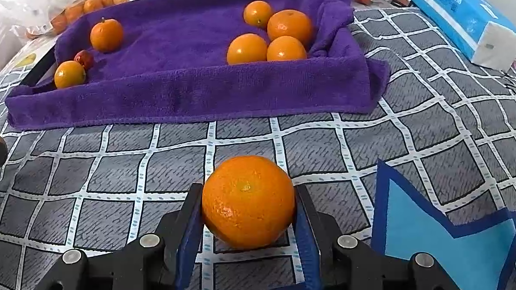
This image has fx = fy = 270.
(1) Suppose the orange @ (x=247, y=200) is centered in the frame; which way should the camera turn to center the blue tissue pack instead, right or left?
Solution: Right.
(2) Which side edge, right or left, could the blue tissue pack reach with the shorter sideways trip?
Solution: Right.
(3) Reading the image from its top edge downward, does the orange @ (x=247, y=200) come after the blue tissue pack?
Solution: Yes.
